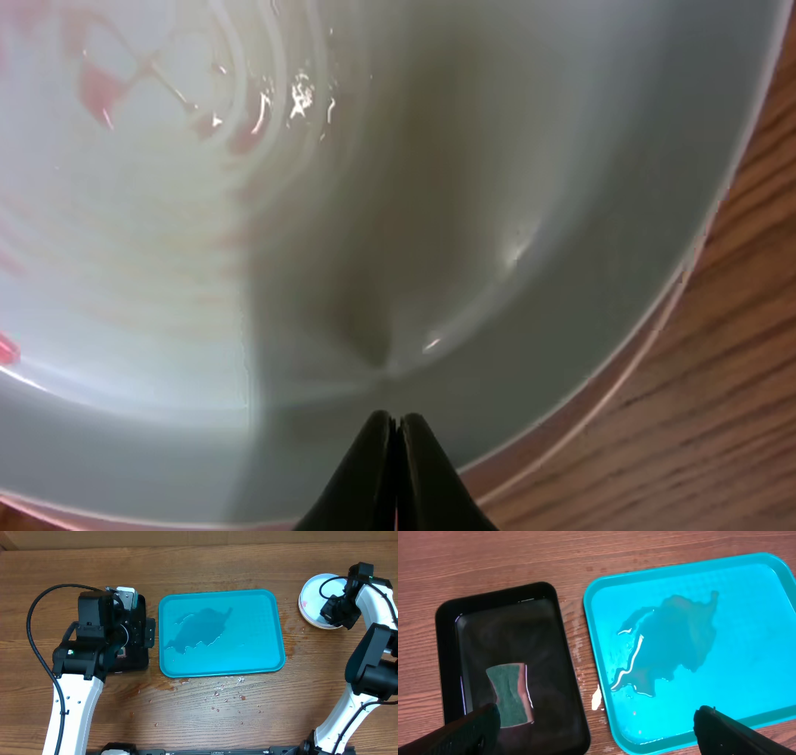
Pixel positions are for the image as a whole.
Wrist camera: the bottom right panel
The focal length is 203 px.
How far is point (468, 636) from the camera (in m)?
0.338
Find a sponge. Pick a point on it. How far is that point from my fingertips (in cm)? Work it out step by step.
Where the fingertips would meet: at (595, 715), depth ≈ 9.5 cm
Sponge: at (508, 694), depth ≈ 29.5 cm
Forward = object depth - fingertip depth = 29.5 - 9.5 = 20.0 cm
Right of the fingertips ≈ -13.0 cm
Down from the fingertips ≈ 4.0 cm
Total distance = √(forward² + right² + down²) = √(20.0² + (-13.0)² + 4.0²) = 24.2 cm
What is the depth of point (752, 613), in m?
0.380
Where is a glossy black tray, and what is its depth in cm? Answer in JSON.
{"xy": [448, 686], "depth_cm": 29.1}
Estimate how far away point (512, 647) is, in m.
0.339
